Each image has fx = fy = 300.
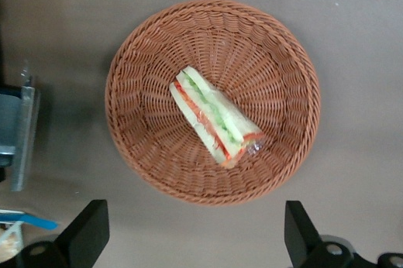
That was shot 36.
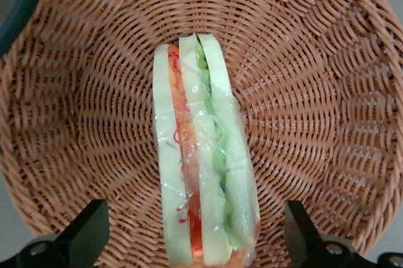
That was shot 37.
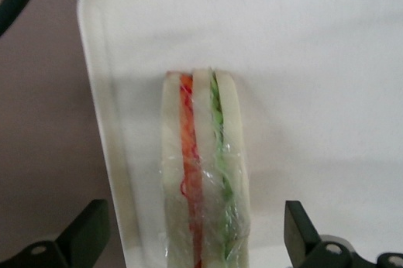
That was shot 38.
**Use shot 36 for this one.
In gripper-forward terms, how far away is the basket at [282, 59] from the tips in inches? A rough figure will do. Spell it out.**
Ten inches

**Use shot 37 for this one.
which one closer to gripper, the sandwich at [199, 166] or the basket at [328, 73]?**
The sandwich

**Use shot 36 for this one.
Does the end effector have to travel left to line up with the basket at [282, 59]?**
No

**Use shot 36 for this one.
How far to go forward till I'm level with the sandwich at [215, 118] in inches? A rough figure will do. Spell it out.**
Eight inches

